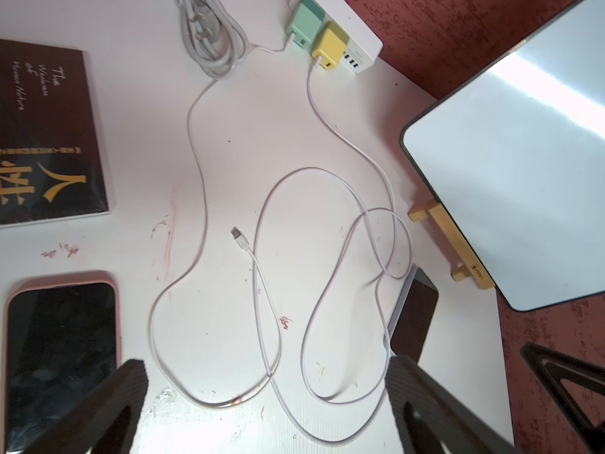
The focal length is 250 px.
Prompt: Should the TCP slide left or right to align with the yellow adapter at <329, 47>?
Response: Right.

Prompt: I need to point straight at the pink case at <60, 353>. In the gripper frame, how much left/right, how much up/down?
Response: Left 16.6 cm, down 9.0 cm.

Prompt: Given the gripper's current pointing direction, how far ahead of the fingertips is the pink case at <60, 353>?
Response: Approximately 7.6 cm.

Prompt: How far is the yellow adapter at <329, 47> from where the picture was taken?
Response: Approximately 38.6 cm.

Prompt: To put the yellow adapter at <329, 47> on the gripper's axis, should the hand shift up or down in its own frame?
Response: Up.

